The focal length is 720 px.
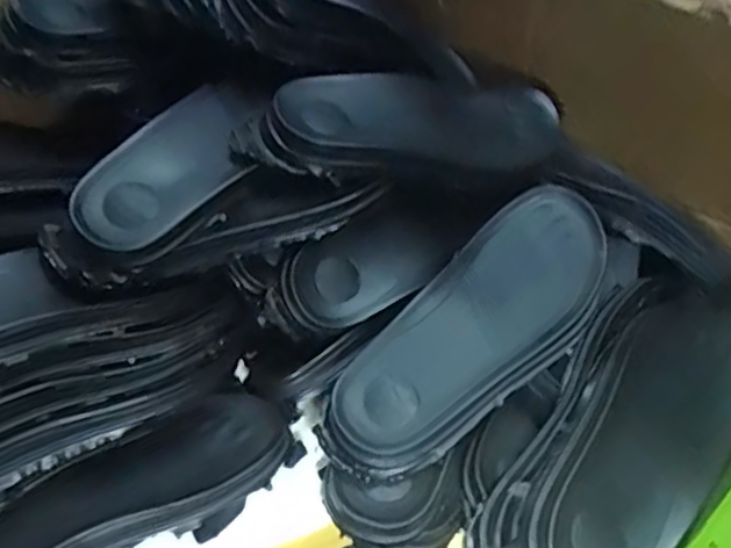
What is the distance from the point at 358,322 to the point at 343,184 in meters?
0.096

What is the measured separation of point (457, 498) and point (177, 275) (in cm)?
22.7

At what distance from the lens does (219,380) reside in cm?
47.6

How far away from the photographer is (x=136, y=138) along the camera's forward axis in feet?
1.510

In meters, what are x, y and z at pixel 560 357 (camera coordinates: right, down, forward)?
(0.128, 0.054, 0.467)

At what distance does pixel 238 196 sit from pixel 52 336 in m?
0.142

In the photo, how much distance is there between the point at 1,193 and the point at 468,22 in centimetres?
40.9

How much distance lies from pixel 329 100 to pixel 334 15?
0.195ft

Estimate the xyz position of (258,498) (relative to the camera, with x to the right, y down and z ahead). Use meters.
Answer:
(-0.068, 0.143, 0.456)

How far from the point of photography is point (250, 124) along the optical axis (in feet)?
1.551

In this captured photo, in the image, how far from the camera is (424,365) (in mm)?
451

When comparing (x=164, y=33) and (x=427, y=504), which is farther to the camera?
(x=164, y=33)

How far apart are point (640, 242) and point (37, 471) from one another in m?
0.452

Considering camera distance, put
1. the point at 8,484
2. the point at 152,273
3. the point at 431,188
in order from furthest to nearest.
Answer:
the point at 431,188, the point at 152,273, the point at 8,484

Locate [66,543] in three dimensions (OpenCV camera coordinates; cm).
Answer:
(-16.4, 14.9, 39.4)

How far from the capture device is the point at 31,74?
52.6 cm

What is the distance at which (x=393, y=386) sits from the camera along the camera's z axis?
44.9 cm

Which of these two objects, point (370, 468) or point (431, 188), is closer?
point (370, 468)

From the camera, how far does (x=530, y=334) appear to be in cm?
45.6

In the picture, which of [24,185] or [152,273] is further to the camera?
[24,185]

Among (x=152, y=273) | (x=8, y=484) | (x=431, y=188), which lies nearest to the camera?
(x=8, y=484)

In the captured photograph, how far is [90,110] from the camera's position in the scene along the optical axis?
58.5cm

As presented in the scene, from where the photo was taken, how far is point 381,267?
1.649 feet
